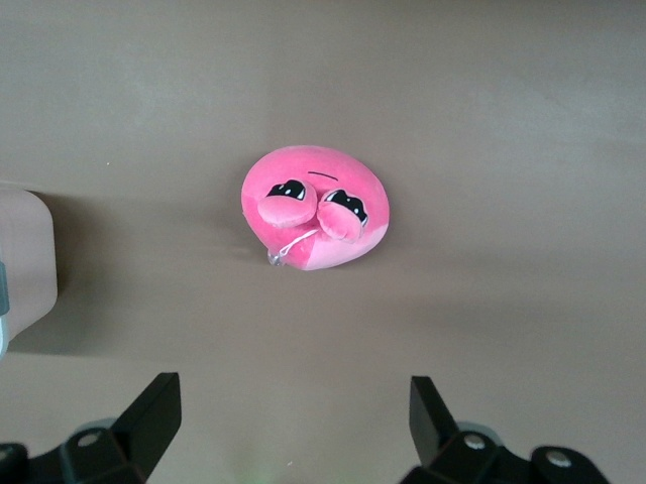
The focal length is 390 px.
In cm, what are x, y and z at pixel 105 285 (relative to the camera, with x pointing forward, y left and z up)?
(59.8, 33.9, -6.5)

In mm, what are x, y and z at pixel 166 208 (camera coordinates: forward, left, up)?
(571, 234, 52)

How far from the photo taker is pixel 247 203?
1.551 ft

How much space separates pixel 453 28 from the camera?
0.517 meters

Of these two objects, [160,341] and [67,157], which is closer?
[67,157]

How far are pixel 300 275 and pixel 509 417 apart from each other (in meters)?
0.424

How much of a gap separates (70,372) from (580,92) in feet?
2.892

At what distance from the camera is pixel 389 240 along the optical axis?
580 mm

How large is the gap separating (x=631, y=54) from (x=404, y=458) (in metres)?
0.696

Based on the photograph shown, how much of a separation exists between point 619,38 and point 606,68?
1.48 inches

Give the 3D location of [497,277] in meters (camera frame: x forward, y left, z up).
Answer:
(0.592, -0.261, -0.052)

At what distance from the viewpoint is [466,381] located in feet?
2.069

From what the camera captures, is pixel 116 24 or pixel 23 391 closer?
pixel 116 24

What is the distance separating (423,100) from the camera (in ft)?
1.761

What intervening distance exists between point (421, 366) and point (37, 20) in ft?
2.422

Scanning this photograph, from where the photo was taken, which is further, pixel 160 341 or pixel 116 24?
pixel 160 341

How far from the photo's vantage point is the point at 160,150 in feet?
1.814

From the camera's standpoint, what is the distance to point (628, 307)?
601mm

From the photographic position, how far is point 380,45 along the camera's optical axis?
0.522 meters

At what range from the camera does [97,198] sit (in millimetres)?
568

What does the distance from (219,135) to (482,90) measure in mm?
370
